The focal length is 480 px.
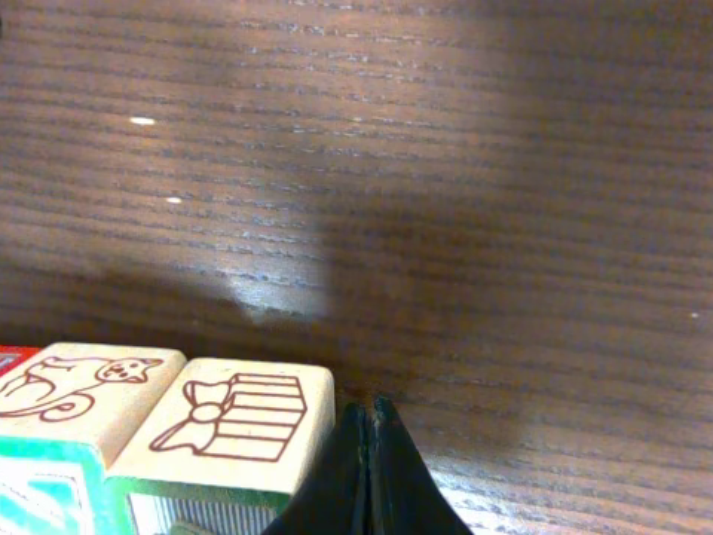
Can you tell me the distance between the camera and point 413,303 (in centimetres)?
9.8

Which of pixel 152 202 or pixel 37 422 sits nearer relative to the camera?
pixel 37 422

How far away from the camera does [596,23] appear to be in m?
0.09

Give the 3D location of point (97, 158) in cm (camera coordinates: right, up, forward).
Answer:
(-5.6, 2.3, 10.2)

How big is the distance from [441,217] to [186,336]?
60 mm

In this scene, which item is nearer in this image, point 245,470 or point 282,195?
point 245,470

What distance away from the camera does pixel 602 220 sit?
0.301 ft

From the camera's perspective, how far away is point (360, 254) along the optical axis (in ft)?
0.32

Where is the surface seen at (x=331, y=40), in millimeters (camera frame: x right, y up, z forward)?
(-5, 45, 94)

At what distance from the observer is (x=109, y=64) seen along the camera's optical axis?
100mm

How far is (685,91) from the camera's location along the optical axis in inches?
3.46

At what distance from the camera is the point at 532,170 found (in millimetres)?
92

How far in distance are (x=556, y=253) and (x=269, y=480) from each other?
0.216 feet

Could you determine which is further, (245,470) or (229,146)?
(229,146)

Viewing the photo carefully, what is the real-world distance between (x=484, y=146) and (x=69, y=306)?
0.10 metres

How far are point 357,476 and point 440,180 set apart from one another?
2.21 inches

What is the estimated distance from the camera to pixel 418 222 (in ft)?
0.32

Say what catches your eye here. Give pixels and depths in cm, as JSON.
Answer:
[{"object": "cat-picture block", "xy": [72, 388], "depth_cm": 8.6}, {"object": "gift-picture block", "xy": [233, 424], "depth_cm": 8.2}]
